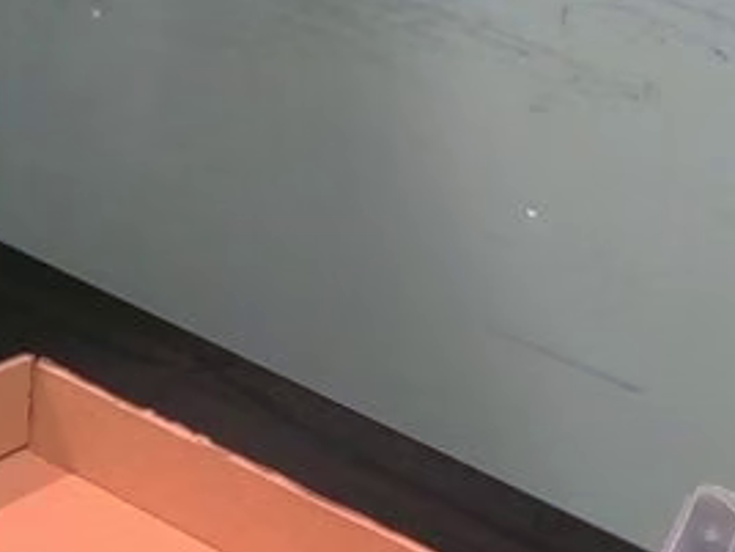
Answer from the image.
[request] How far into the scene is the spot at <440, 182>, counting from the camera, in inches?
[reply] Approx. 30.4 in
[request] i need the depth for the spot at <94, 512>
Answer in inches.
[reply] Approx. 15.5 in
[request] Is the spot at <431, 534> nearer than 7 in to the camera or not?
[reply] No
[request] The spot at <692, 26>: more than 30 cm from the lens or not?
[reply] Yes
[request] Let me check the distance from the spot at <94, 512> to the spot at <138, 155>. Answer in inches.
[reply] Approx. 21.9 in
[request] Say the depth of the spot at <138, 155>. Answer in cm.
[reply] Approx. 91.3 cm
